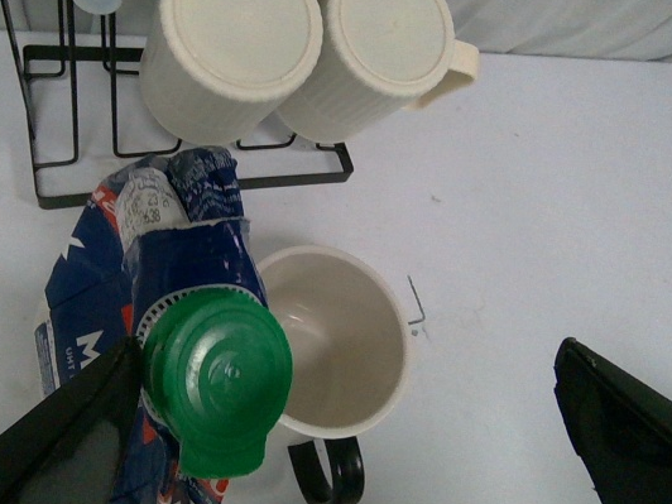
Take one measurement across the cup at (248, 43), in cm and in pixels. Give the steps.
Real span: about 7.3 cm
Edge pixels: (153, 24), (317, 57)
Apparent span = sqrt((317 - 153)^2 + (57 - 24)^2) = 167 px
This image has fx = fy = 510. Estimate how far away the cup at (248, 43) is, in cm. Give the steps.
Depth = focal length * real span / apparent span = 510 * 7.3 / 167 = 22.3 cm
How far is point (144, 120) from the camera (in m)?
0.363
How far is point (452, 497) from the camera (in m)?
0.319
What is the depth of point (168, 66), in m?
0.223
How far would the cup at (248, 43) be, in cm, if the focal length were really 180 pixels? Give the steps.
Depth = focal length * real span / apparent span = 180 * 7.3 / 167 = 7.9 cm
